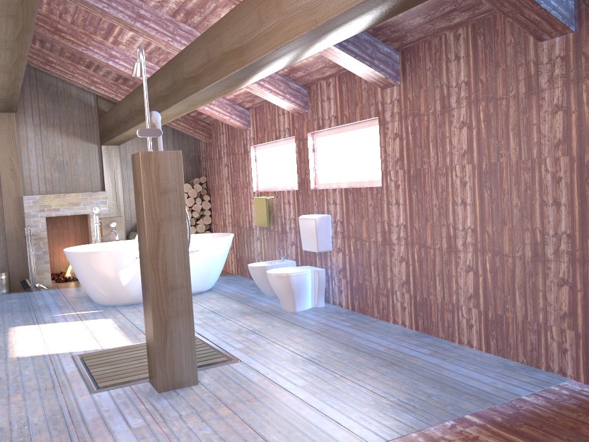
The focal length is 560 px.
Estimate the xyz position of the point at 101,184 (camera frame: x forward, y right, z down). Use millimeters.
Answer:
(8502, -2902, -545)

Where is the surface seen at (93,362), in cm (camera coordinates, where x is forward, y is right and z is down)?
(419, -149, 104)

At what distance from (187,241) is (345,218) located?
213cm

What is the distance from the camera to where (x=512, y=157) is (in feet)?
11.5

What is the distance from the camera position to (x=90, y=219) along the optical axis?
27.0 ft

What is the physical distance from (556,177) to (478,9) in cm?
117

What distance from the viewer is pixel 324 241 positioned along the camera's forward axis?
18.1 feet

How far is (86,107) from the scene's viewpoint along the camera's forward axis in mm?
8374

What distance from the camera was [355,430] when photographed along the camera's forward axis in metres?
2.78

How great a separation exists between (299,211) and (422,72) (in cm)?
237

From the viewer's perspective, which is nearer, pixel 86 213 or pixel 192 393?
pixel 192 393

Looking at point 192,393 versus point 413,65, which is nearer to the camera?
point 192,393

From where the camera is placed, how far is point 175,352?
3506 mm

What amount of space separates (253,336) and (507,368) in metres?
2.03

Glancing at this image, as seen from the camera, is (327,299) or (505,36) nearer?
(505,36)

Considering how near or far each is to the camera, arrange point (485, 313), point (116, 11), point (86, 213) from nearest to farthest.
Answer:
point (485, 313) → point (116, 11) → point (86, 213)

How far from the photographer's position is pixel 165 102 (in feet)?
17.0

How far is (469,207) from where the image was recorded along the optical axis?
3.87 m

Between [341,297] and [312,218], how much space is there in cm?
82

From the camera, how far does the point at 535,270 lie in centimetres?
343

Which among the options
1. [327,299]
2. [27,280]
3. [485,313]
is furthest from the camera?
[27,280]

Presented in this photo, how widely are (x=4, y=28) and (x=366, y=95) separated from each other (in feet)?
9.24

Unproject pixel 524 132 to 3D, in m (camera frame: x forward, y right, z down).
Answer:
(3.41, 1.40, -0.54)
